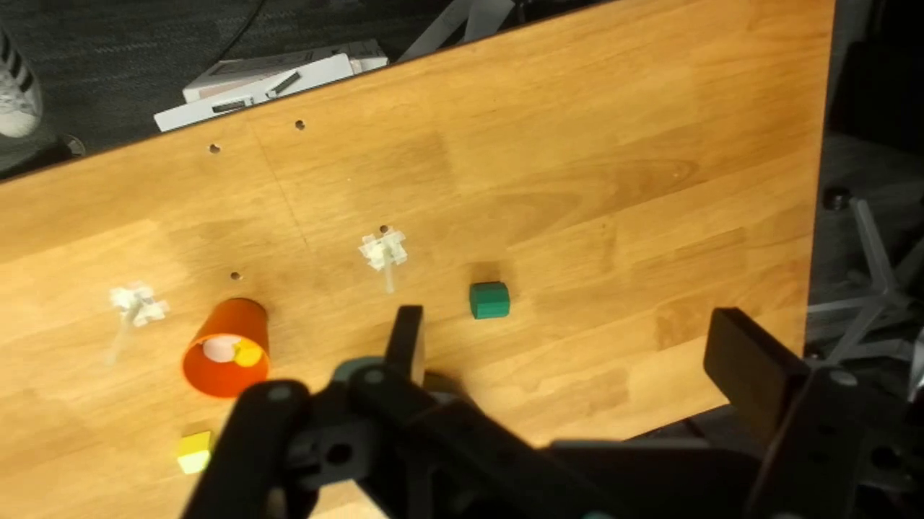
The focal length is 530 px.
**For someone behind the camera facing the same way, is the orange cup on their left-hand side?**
yes

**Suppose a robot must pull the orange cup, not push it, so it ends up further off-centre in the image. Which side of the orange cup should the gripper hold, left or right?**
left

